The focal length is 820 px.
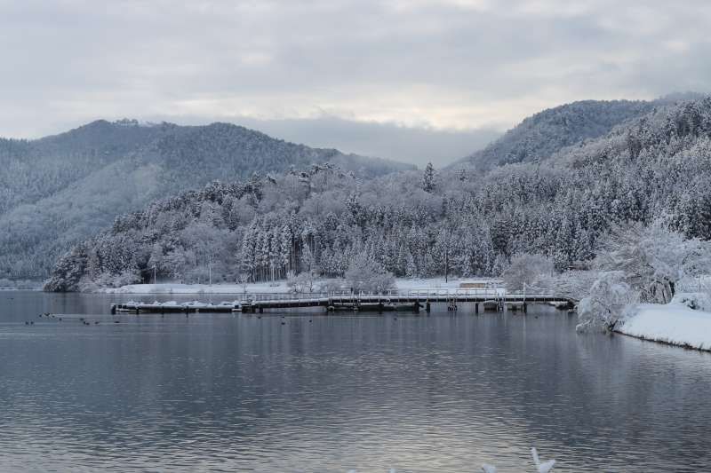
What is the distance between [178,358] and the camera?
61344 millimetres

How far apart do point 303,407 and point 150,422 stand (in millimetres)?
7268

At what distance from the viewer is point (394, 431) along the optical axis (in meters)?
33.9

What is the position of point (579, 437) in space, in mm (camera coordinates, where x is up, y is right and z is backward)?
(-8071, 8982, -33094)

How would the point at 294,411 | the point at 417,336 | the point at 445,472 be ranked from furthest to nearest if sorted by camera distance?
the point at 417,336 > the point at 294,411 > the point at 445,472

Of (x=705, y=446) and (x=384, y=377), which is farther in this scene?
(x=384, y=377)

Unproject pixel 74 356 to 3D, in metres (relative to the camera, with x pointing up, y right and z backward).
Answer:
(-9.23, -21.64, -63.34)

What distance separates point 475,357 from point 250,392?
21.6 metres

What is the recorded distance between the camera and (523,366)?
5422 cm

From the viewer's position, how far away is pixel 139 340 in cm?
7744

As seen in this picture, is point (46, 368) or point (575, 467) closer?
point (575, 467)

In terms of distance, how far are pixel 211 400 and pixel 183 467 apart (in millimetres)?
13197

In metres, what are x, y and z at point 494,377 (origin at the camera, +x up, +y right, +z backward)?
(-8.46, 8.33, -49.31)

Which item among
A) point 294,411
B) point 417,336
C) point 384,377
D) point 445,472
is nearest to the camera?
point 445,472

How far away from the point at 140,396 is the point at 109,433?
9224 mm

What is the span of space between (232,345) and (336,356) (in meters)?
13.3

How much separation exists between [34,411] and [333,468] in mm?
18119

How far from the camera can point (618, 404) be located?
131 ft

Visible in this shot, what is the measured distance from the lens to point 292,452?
3077 centimetres

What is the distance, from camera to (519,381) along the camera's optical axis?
47.7m

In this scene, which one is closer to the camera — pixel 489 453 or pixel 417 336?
pixel 489 453

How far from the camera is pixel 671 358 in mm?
57688

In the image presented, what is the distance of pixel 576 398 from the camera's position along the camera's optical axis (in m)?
41.6
